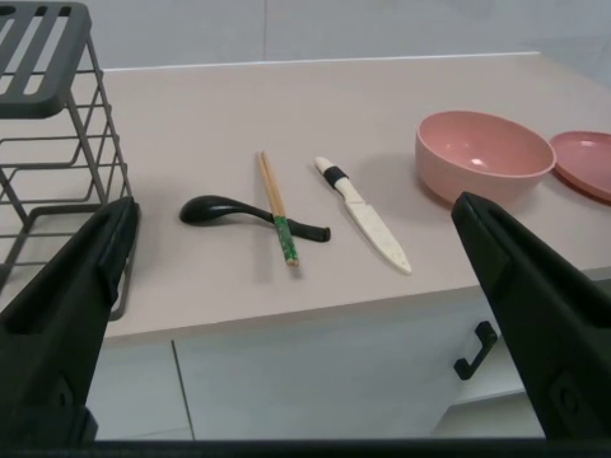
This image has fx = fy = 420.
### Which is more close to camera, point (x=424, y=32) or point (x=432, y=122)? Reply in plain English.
Point (x=432, y=122) is closest.

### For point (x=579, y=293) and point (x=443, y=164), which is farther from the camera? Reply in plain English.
It's point (x=443, y=164).

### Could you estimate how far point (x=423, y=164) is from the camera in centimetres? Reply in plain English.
Roughly 49.2 cm.

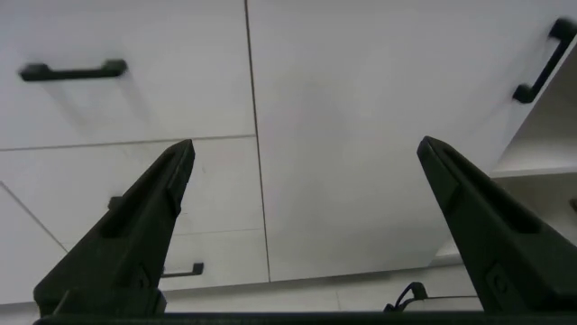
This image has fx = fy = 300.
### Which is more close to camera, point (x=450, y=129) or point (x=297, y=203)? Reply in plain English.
Point (x=450, y=129) is closest.

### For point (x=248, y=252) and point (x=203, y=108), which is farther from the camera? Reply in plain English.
It's point (x=248, y=252).

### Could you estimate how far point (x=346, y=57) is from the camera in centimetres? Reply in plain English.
Roughly 34.4 cm.

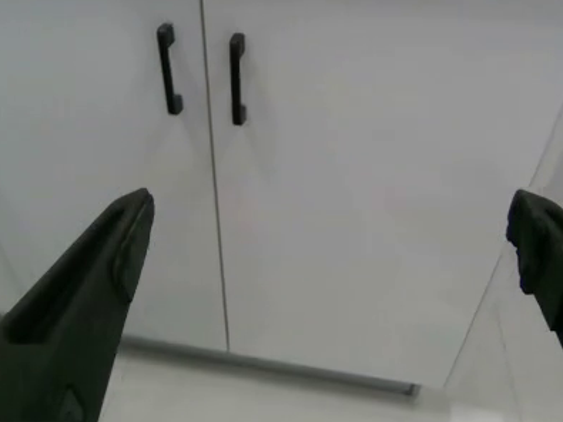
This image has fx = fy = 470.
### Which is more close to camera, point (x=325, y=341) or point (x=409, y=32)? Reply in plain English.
Point (x=409, y=32) is closest.

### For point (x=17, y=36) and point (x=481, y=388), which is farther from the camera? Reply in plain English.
It's point (x=481, y=388).

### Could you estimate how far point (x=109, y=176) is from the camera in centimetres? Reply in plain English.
Roughly 64.9 cm.

